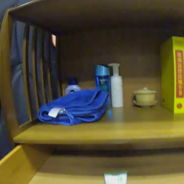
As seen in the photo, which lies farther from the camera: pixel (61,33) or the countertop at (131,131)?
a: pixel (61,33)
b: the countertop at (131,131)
a: pixel (61,33)

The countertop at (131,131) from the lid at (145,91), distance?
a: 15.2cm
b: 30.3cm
b: 30.3cm

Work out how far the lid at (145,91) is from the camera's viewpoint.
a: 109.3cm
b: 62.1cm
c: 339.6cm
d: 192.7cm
b: 62.1cm

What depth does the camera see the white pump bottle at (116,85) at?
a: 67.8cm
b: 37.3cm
a: 67.8cm

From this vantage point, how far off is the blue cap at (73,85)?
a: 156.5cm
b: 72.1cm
b: 72.1cm

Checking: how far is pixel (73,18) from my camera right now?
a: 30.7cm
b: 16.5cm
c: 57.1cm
c: 57.1cm

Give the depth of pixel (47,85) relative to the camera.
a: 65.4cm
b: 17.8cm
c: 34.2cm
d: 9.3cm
a: 65.4cm

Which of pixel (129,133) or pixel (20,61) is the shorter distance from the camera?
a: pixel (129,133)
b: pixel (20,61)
a: pixel (129,133)

